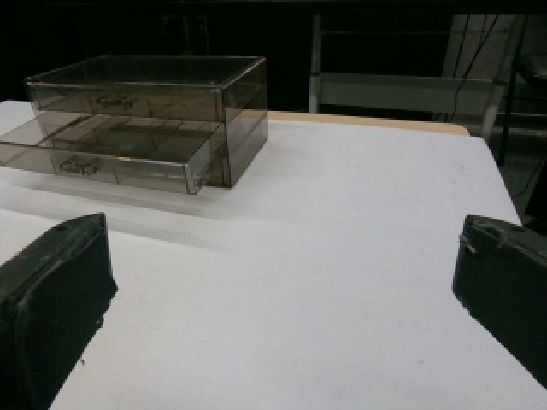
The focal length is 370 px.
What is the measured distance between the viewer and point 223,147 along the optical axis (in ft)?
1.165

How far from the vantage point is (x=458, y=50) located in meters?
1.841

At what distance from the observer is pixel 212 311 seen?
9.70 inches

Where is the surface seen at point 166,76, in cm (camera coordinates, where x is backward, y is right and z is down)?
(-44.1, -13.0, -15.6)

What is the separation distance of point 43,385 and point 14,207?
372mm

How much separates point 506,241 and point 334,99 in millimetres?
1913

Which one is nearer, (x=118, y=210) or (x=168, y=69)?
(x=118, y=210)

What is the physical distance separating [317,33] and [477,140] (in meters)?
1.303

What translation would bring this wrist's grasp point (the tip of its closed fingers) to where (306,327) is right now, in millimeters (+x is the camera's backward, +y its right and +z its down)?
(-123, 19, 71)

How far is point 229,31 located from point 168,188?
1.733 m

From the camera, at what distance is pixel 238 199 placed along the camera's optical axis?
1.200 ft

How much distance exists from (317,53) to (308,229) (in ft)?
4.897

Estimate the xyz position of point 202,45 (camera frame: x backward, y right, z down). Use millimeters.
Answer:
(-1915, -372, -836)

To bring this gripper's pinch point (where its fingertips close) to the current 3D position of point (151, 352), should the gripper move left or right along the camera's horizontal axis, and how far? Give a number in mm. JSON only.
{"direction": "left", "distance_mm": 75}

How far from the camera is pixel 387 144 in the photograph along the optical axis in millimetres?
464

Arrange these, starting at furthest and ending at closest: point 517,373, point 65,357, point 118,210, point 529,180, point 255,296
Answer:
point 529,180 → point 118,210 → point 255,296 → point 517,373 → point 65,357

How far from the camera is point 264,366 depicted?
0.698 feet

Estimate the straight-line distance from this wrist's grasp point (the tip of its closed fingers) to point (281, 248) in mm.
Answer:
192

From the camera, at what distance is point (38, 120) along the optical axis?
1.314 feet

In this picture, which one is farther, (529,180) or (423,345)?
(529,180)

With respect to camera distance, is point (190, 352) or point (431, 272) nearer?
point (190, 352)

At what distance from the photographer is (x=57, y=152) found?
1.078 feet

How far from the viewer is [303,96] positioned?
1895 mm

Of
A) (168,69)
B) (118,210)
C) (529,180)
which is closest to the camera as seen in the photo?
(118,210)

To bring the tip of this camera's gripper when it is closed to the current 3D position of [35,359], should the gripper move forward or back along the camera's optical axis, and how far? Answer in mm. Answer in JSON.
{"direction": "back", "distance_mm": 55}

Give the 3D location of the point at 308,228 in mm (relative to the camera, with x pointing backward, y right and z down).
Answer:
(-324, 30, 20)

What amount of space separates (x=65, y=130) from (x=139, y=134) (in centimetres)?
9.8
